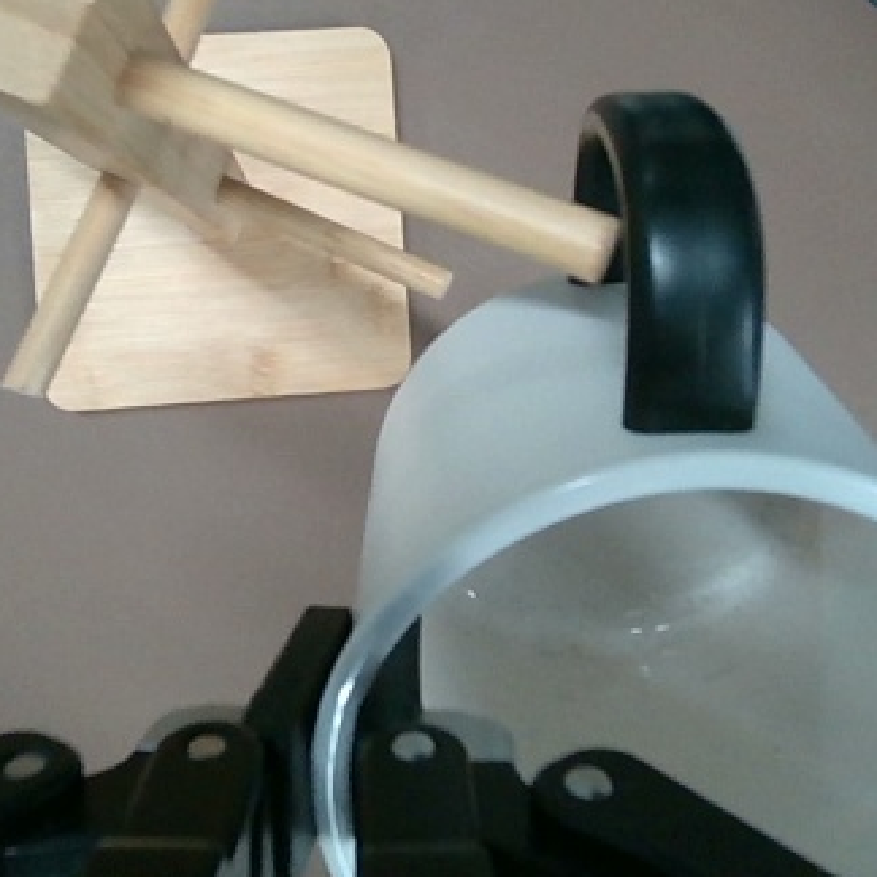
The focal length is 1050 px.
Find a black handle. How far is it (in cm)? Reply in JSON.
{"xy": [680, 258], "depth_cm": 12.9}
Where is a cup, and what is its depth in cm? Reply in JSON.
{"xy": [732, 650], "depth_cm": 20.3}
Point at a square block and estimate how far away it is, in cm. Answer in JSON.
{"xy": [17, 14], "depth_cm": 13.5}
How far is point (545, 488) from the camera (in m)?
0.127
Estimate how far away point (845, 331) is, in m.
0.498
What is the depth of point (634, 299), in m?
0.132
